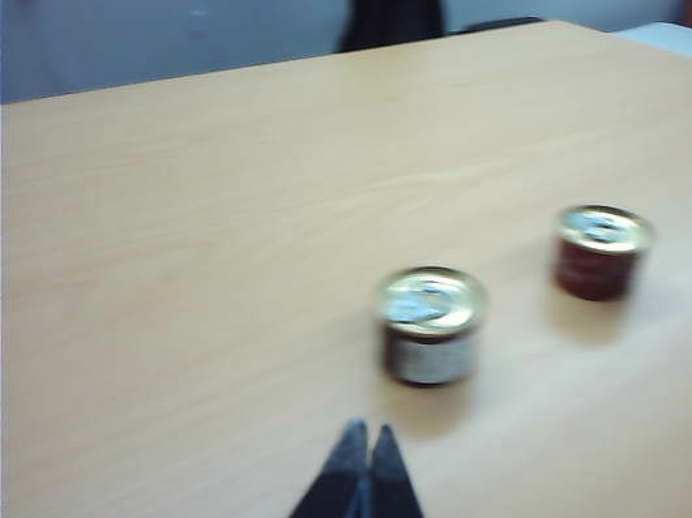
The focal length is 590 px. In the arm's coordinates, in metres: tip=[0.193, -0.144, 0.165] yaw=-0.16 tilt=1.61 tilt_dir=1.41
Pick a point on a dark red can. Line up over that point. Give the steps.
Dark red can: pixel (601, 251)
Spot straight below the gripper: below the picture
Offset right in the picture ≈ 0.107 m
Offset up in the picture ≈ 0.237 m
Picture right, in the arm's axes = (cos(yaw), sin(yaw)) = (cos(-0.16), sin(-0.16)) = (0.987, -0.159)
Picture up, in the arm's axes = (-sin(yaw), cos(yaw)) = (0.159, 0.987)
Move = offset right × picture right + offset up × picture up = 0.107 × (0.987, -0.159) + 0.237 × (0.159, 0.987) = (0.143, 0.217) m
Target = tip + move = (0.193, -0.144) + (0.143, 0.217) = (0.336, 0.073) m
Length of the move = √(0.143² + 0.217²) = 0.260 m
Already lined up (within 0.02 m)? 0.260 ≥ 0.02, so no
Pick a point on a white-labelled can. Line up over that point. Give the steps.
White-labelled can: pixel (431, 325)
Spot straight below the gripper: below the picture
Offset right in the picture ≈ 0.007 m
Offset up in the picture ≈ 0.166 m
Picture right, in the arm's axes = (cos(yaw), sin(yaw)) = (cos(-0.16), sin(-0.16)) = (0.987, -0.159)
Picture up, in the arm's axes = (-sin(yaw), cos(yaw)) = (0.159, 0.987)
Move = offset right × picture right + offset up × picture up = 0.007 × (0.987, -0.159) + 0.166 × (0.159, 0.987) = (0.033, 0.163) m
Target = tip + move = (0.193, -0.144) + (0.033, 0.163) = (0.226, 0.019) m
Length of the move = √(0.033² + 0.163²) = 0.166 m
Already lined up (within 0.02 m)? 0.166 ≥ 0.02, so no
